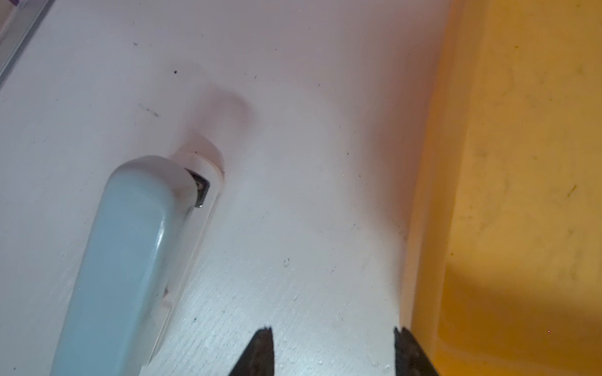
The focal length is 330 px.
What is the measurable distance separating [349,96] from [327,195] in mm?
47

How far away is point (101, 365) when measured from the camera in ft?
0.466

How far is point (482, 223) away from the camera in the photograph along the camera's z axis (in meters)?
0.161

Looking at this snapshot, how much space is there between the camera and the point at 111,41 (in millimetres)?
169

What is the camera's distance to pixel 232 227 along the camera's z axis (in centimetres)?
17.2

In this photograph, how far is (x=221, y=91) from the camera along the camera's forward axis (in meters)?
0.166

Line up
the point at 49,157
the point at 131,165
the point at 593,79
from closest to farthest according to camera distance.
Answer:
the point at 131,165
the point at 593,79
the point at 49,157

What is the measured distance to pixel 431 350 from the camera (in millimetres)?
106

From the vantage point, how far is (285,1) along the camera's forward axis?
0.526 ft

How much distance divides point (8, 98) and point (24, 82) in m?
0.011

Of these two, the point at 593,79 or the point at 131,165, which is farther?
the point at 593,79

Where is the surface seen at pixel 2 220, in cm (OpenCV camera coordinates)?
(-14.8, 1.4, 18.1)

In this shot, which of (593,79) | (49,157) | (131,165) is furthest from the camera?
(49,157)

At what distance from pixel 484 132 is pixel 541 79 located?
0.037 metres

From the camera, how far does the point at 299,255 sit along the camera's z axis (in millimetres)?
171

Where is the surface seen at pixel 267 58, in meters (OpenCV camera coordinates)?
(-0.016, -0.061, 0.163)

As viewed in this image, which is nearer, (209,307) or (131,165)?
(131,165)

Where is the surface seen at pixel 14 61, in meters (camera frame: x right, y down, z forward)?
(-0.143, -0.060, 0.175)

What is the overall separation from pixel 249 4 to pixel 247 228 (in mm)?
105

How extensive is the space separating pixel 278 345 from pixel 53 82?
16.7cm

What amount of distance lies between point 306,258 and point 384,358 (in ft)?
0.207
